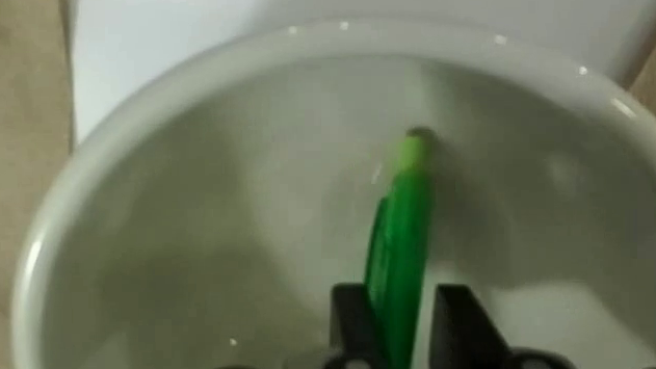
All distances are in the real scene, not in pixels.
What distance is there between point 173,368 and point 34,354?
4.6 centimetres

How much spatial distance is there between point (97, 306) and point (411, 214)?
0.224 feet

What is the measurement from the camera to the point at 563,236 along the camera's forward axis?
0.16m

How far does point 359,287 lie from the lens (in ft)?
0.54

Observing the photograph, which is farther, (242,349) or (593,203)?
(242,349)

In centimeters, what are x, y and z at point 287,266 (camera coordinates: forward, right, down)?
(19.2, -1.0, 2.1)

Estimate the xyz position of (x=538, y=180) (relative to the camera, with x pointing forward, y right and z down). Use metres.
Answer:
(0.161, 0.043, -0.001)

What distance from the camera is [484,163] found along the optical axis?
0.559 ft

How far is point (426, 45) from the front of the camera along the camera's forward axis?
11.6cm

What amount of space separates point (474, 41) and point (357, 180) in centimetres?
7.2

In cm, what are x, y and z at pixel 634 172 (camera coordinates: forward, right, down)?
(13.3, 5.1, -0.2)

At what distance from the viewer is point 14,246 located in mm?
193

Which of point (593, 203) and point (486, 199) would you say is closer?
point (593, 203)

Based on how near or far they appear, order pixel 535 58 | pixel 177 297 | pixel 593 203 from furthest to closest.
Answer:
pixel 177 297, pixel 593 203, pixel 535 58

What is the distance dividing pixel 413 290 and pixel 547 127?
0.04 m

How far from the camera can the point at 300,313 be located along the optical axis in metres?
0.20

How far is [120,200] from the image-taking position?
0.14m

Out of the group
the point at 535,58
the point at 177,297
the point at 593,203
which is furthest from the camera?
the point at 177,297

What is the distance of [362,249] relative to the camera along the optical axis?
0.19 m

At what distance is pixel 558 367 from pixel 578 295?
4.2 cm

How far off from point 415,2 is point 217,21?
44mm

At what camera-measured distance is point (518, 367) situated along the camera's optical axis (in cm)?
12.9
